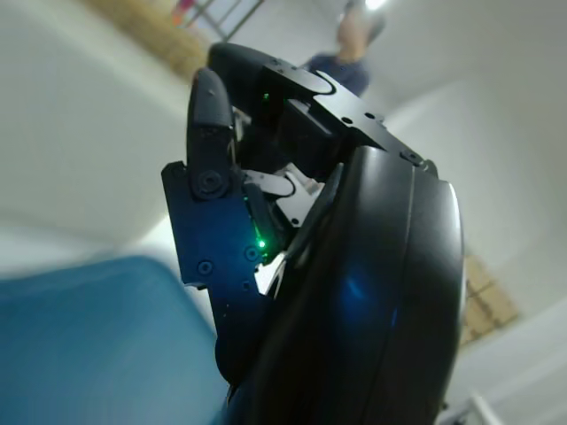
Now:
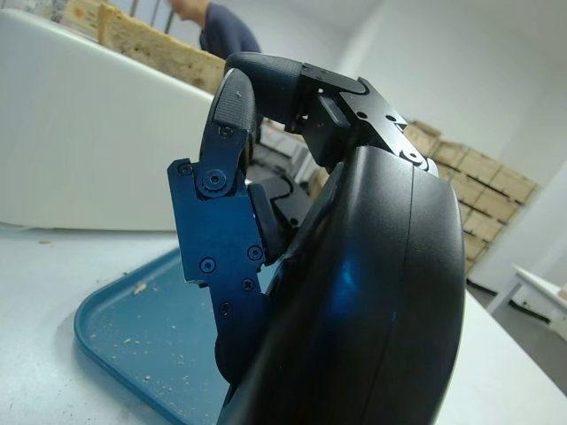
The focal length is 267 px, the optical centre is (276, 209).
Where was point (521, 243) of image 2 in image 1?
[484, 363]
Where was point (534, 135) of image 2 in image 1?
[537, 266]
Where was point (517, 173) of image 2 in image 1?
[508, 295]
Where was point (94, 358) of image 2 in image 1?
out of view
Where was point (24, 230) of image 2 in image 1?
out of view
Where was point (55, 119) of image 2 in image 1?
out of view
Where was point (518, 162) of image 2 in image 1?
[513, 284]
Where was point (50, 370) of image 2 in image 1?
out of view
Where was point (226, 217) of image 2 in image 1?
moved
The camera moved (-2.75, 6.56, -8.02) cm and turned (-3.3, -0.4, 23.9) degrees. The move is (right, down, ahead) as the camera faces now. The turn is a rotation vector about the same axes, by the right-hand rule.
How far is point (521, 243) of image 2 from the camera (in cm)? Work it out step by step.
Match in image 1: (484, 363)
Lens distortion: small
Corrected for the turn = (484, 363) rotated by (3.3, 0.4, -23.9) degrees = (523, 249)
Parallax in y = 249 - 243 = 6 px, too small to triangulate
Depth by eye ≈ 326.5 cm
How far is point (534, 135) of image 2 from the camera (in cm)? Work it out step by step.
Match in image 1: (537, 266)
Lens distortion: too large to triangulate
Depth by eye ≈ 294.5 cm
